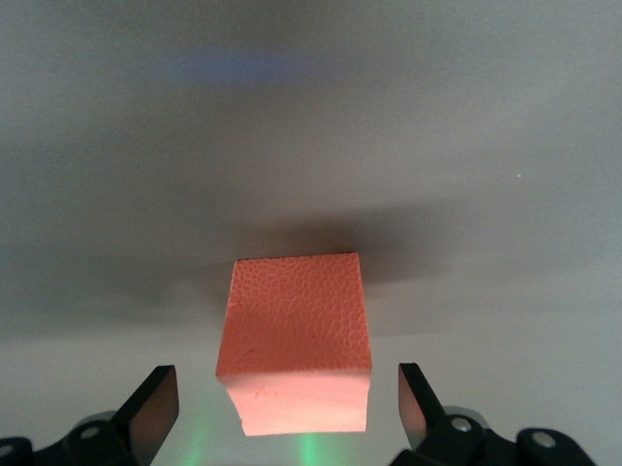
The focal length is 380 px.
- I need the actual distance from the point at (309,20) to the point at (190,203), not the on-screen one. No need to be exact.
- 3in
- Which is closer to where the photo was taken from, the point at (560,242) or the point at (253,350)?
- the point at (253,350)
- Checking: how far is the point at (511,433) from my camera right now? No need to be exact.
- 14in
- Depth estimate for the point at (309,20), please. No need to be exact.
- 5in
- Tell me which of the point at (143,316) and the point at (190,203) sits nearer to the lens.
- the point at (190,203)
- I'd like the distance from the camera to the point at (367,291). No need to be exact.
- 8in
